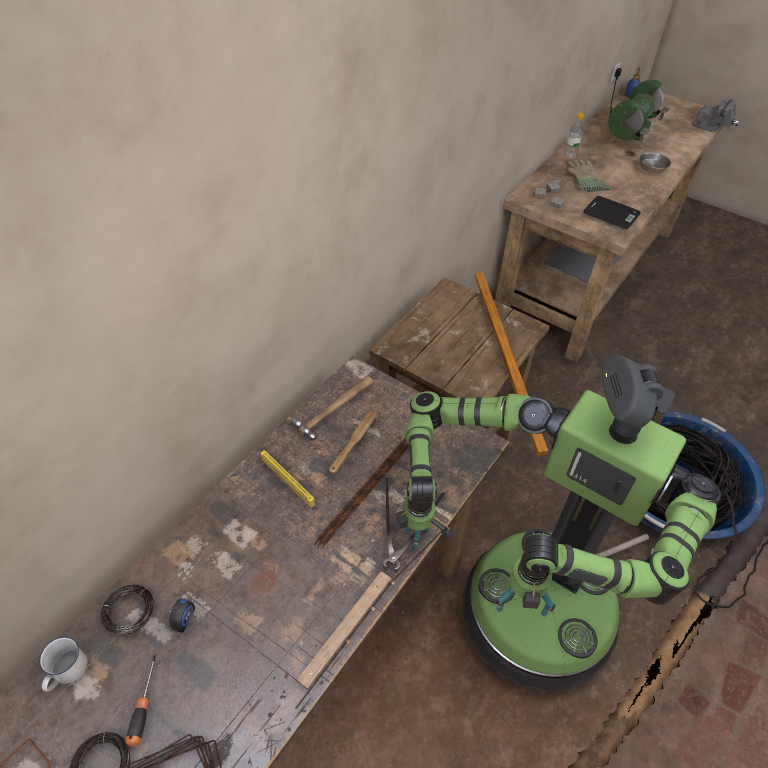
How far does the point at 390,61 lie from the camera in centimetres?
189.9

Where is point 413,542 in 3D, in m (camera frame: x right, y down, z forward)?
(0.082, 0.443, 1.875)

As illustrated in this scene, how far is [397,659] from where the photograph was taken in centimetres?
253.4

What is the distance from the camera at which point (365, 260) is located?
2.312 m

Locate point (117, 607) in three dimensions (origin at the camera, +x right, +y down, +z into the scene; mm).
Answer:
(-690, 578, 1737)

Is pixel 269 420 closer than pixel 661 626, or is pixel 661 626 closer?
pixel 269 420

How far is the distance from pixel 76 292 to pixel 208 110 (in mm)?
476

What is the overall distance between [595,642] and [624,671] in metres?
0.299

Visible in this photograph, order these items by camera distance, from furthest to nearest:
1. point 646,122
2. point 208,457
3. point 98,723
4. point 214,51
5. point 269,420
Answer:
point 646,122
point 269,420
point 208,457
point 98,723
point 214,51

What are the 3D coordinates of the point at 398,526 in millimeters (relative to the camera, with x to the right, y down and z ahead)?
(41, 405, 1906)

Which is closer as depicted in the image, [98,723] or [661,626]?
[98,723]

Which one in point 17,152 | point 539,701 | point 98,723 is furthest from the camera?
point 539,701

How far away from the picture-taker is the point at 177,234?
1.528 m

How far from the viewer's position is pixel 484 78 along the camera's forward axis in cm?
242.0

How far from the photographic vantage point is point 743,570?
2.798 metres

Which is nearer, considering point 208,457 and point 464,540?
point 208,457

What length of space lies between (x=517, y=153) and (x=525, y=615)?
196.6 centimetres

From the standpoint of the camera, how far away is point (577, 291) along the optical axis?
140.14 inches

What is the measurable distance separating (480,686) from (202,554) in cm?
124.7

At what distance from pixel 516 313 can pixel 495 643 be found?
1.229 m

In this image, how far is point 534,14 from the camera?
2.515 metres

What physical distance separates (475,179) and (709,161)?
2.444m

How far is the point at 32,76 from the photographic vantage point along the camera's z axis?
1099 millimetres
